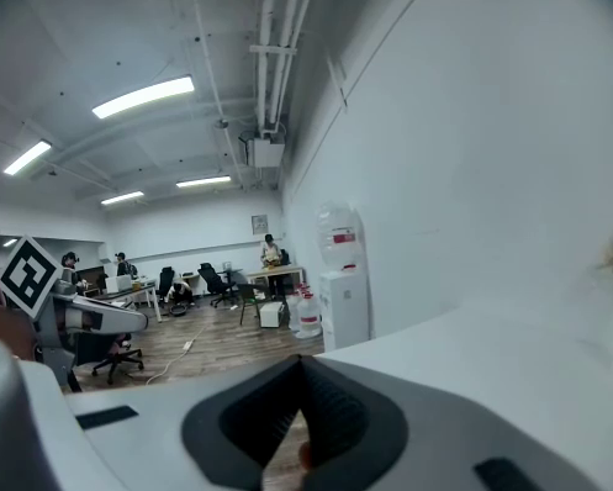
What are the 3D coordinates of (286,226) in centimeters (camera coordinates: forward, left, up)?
(472.6, 50.0, 49.0)

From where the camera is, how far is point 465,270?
54.9 cm

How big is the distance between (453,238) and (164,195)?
20.390 feet

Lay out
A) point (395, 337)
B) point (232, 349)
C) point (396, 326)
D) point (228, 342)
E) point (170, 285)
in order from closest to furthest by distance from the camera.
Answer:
point (395, 337) → point (396, 326) → point (232, 349) → point (228, 342) → point (170, 285)

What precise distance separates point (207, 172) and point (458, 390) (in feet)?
16.663

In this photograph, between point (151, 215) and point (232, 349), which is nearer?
point (232, 349)

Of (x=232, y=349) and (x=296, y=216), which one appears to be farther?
(x=296, y=216)

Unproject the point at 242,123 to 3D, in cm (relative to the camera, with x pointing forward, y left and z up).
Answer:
(281.7, 107.2, 206.7)

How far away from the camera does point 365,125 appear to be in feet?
3.526

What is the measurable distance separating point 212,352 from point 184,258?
3.849 metres

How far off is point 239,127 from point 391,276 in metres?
3.331

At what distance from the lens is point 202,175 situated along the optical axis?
13.275 feet

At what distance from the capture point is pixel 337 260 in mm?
1291

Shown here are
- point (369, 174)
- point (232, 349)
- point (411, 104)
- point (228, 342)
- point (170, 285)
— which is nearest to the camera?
point (411, 104)

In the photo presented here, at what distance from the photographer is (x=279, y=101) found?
6.194 ft

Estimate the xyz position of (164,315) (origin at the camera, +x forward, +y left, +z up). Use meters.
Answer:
(3.298, 3.098, -1.441)

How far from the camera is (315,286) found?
2668mm

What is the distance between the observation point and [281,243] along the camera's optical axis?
5.286m

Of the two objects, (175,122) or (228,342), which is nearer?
(228,342)

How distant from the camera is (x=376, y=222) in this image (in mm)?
1099

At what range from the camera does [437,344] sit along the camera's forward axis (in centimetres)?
38.1

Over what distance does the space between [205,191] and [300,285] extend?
4122 millimetres

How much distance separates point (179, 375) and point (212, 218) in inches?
169.95
